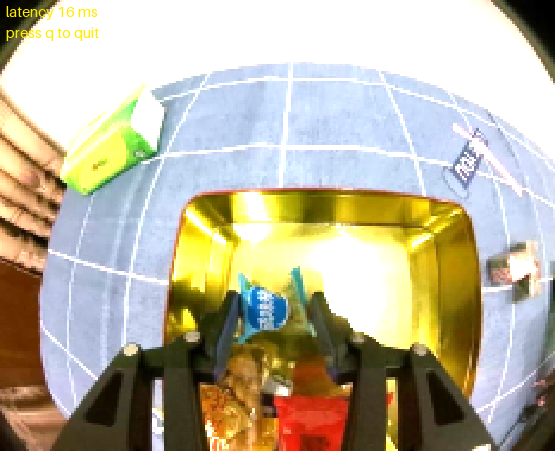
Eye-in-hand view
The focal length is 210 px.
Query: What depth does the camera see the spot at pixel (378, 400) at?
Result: The camera depth at the spot at pixel (378, 400) is 0.043 m.
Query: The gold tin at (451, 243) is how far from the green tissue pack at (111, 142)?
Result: Straight-line distance, the green tissue pack at (111, 142) to the gold tin at (451, 243): 0.306 m.
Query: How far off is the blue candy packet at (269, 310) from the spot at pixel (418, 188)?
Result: The distance from the spot at pixel (418, 188) to the blue candy packet at (269, 310) is 0.156 m.
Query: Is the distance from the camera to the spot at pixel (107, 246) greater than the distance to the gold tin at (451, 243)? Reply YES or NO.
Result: YES
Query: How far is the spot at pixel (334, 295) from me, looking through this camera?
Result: The depth of the spot at pixel (334, 295) is 0.133 m.
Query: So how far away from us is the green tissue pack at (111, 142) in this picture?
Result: The camera sees the green tissue pack at (111, 142) at a depth of 0.153 m.
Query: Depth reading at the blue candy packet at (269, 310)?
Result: The blue candy packet at (269, 310) sits 0.104 m from the camera.
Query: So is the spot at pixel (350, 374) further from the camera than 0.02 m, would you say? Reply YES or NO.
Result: YES
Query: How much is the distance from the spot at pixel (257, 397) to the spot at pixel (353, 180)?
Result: In the real scene, the spot at pixel (257, 397) and the spot at pixel (353, 180) are separated by 0.165 m, point to point.
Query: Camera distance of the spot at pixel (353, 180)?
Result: The spot at pixel (353, 180) lies at roughly 0.157 m from the camera.
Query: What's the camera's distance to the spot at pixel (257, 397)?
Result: The spot at pixel (257, 397) sits 0.094 m from the camera.
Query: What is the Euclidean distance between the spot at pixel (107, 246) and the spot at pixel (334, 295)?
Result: The direct distance between the spot at pixel (107, 246) and the spot at pixel (334, 295) works out to 0.218 m.
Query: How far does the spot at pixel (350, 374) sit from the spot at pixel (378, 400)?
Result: The distance of the spot at pixel (378, 400) from the spot at pixel (350, 374) is about 0.019 m.
